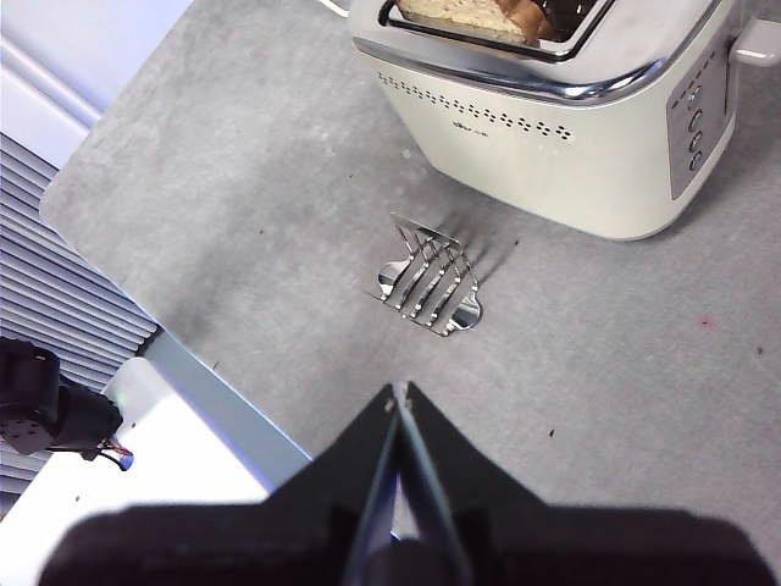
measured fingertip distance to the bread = 0.279 metres
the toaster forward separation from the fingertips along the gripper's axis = 0.218 metres
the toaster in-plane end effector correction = right 0.109 metres, then up 0.045 metres
